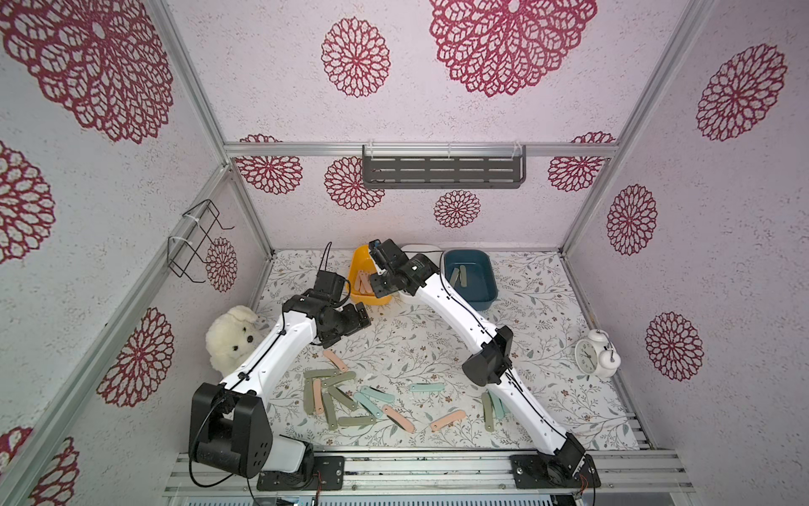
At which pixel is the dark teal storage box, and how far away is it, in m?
(477, 264), 1.172 m
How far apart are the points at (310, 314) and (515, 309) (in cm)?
73.9
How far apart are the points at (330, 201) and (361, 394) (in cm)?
65.4
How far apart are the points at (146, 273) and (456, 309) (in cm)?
66.6
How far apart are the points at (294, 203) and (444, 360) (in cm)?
74.3
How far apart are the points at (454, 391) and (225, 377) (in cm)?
65.4
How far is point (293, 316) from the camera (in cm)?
56.9
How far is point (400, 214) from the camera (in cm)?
116.3
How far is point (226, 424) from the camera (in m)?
0.46
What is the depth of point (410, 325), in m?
1.03
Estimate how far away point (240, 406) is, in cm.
41.4
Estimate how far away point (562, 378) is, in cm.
90.9
